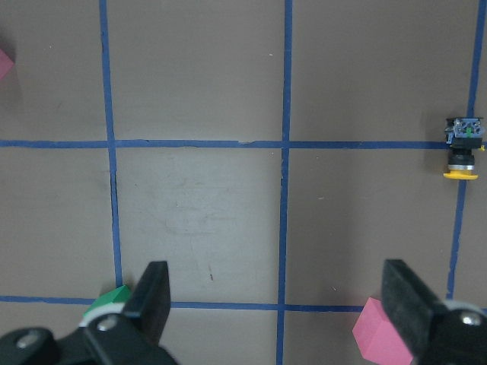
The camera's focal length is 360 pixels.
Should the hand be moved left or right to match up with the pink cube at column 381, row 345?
From what I can see, right.
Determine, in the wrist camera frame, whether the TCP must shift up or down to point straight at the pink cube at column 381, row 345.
Down, as the camera sees it.
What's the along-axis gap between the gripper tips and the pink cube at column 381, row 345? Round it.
That'd be 25 cm.
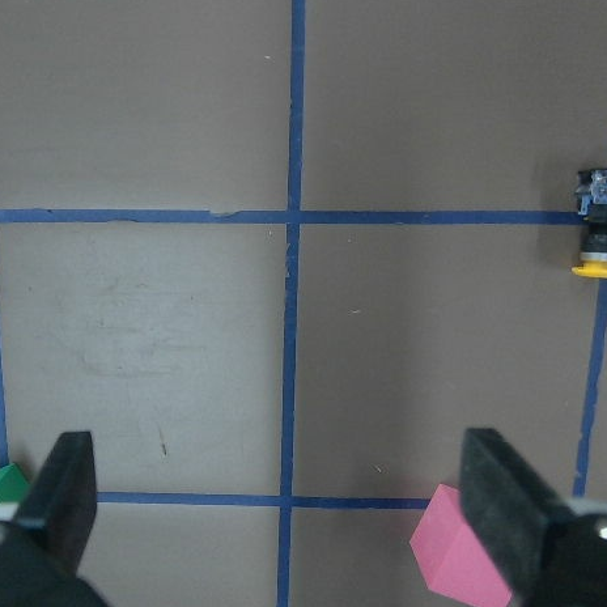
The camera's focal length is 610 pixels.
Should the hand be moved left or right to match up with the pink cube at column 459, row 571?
From what I can see, right.
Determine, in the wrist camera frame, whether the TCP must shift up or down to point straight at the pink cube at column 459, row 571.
Down, as the camera sees it.
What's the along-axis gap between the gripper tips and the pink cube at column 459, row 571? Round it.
That'd be 25 cm.
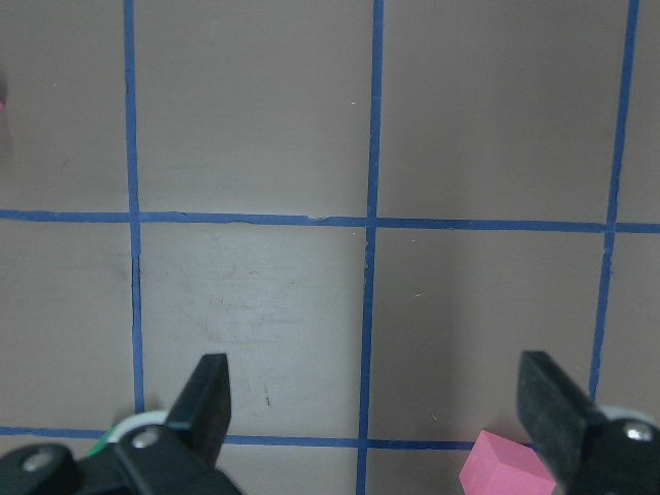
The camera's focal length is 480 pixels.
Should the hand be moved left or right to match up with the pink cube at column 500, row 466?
From what I can see, right.
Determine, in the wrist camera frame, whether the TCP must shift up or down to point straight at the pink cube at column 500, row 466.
Down, as the camera sees it.
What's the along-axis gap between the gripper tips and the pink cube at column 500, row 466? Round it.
That'd be 25 cm.
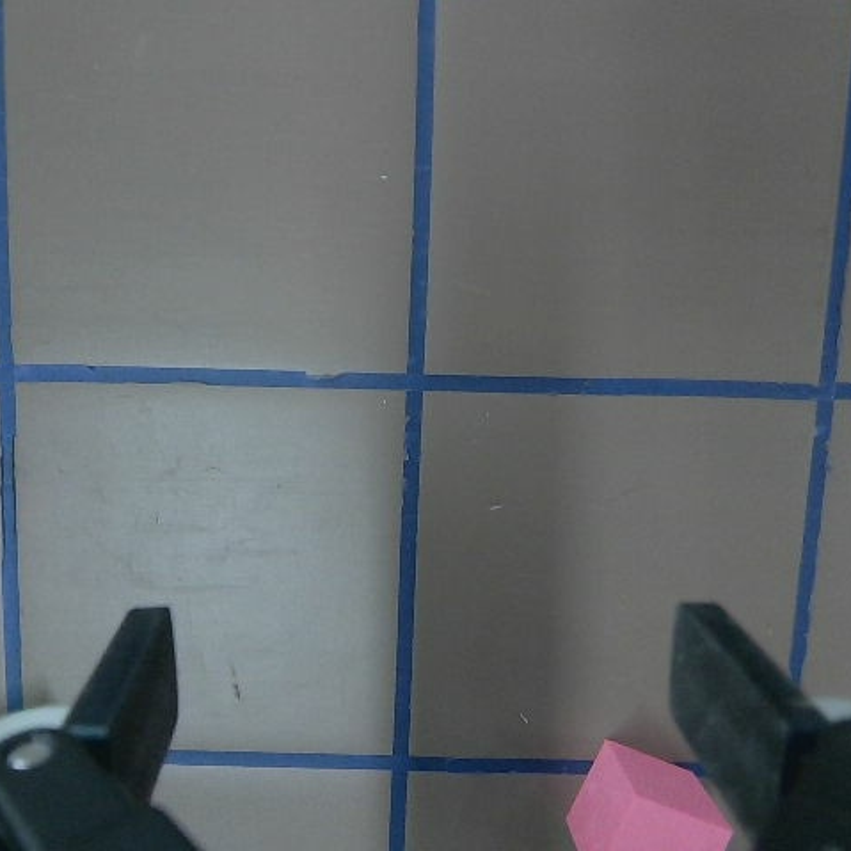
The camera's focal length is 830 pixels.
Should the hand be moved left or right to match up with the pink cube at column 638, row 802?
From what I can see, right.
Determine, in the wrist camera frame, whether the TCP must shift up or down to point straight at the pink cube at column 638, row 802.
Down, as the camera sees it.
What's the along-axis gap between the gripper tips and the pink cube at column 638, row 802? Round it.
That'd be 25 cm.
